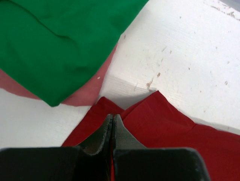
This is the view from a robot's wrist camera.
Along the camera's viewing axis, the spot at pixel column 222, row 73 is 12.9 inches out.
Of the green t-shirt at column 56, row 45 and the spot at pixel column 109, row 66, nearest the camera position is the green t-shirt at column 56, row 45.
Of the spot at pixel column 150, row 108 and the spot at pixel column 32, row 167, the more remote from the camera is the spot at pixel column 150, row 108.
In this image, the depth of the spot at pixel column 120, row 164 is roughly 1.2 inches.
